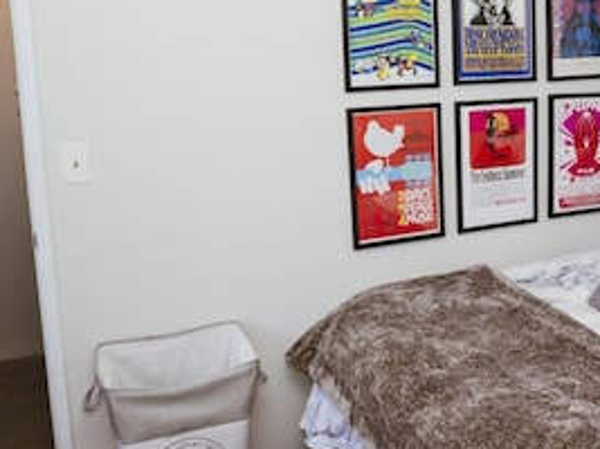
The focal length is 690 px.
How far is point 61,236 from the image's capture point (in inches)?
96.6

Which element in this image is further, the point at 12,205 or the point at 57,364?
the point at 12,205

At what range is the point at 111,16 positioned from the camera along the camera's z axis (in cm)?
233

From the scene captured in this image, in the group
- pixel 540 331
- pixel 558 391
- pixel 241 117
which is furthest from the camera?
pixel 241 117

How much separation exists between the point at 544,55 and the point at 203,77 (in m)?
1.34

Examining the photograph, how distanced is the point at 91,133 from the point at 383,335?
3.70ft

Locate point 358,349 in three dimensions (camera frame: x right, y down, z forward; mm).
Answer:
(194, 387, 2225)

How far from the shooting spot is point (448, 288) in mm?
2526

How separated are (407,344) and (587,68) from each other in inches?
57.8

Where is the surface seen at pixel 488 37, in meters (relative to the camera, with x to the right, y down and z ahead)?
(0.73, -0.74, 2.59)

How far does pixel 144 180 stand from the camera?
2.46 metres

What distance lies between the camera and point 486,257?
111 inches

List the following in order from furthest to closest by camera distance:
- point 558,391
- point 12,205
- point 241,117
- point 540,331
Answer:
point 12,205
point 241,117
point 540,331
point 558,391

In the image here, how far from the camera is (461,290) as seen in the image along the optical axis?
8.18 feet

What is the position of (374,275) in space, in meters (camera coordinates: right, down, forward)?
(0.29, 0.19, 2.70)

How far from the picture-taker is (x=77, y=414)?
2.59 meters

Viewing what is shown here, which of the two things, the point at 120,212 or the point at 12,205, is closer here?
the point at 120,212

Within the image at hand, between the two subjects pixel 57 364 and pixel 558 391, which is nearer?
pixel 558 391

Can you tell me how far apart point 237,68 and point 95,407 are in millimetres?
1216

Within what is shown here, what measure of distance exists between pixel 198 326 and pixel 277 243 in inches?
15.2

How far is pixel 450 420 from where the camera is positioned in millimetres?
1724

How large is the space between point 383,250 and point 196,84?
35.8 inches

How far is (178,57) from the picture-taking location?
7.85ft
